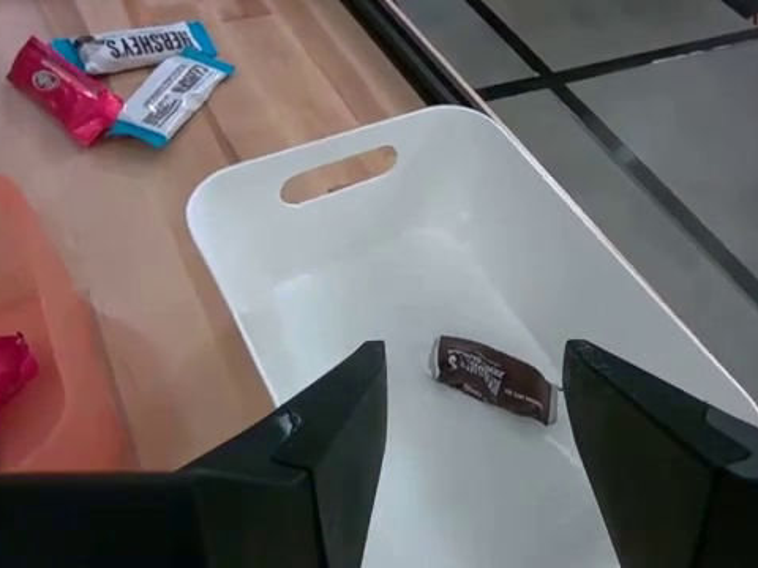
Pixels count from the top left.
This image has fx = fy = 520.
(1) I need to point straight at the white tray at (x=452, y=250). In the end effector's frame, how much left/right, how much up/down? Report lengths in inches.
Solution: 0.2 inches to the left / 1.2 inches down
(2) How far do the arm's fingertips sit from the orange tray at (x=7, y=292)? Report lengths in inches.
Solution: 9.5 inches
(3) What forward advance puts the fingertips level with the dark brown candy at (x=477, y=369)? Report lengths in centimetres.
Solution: 10.6 centimetres
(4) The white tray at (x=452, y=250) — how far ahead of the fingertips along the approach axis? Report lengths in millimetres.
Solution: 179 millimetres
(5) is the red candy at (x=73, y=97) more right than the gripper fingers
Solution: No
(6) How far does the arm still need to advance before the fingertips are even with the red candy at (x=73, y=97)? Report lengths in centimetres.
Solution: 21.5 centimetres
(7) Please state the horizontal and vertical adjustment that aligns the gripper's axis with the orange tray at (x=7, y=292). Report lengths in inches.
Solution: 8.2 inches to the left / 1.2 inches down
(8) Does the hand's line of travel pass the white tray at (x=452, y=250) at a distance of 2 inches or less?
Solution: Yes
